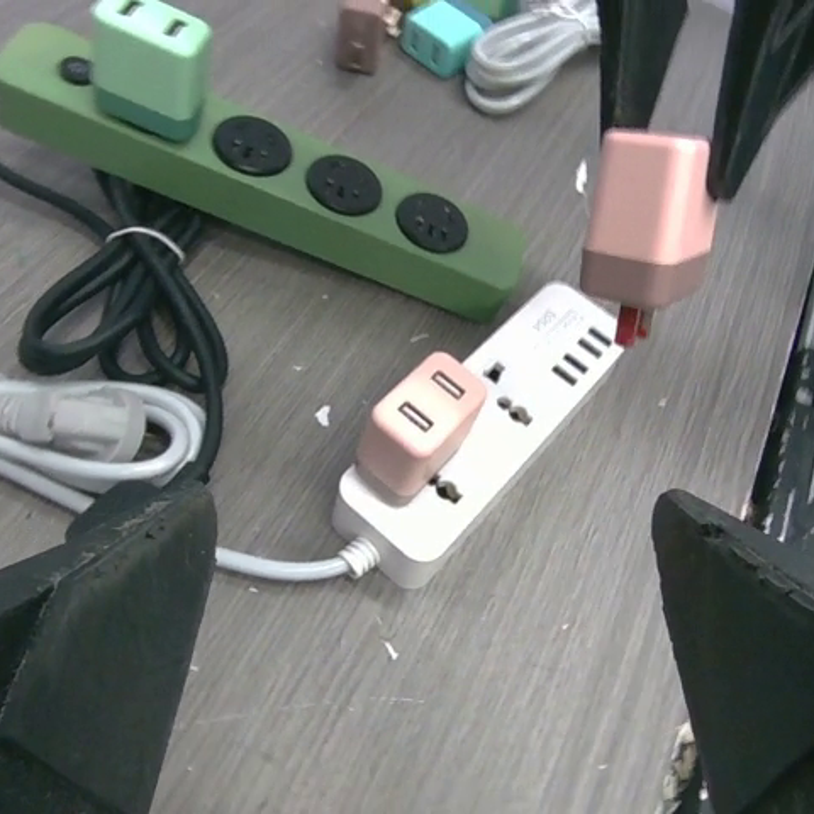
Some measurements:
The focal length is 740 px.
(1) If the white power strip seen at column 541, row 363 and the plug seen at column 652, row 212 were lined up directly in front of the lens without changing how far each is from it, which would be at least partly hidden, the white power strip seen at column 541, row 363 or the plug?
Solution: The white power strip.
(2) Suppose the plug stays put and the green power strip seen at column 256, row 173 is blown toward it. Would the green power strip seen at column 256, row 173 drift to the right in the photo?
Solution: Yes.
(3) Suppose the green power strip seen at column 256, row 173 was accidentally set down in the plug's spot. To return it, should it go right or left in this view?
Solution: Left.
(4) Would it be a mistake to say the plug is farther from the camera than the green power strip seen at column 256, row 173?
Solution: Yes.
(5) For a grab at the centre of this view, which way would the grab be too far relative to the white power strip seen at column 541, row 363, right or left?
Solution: Left.
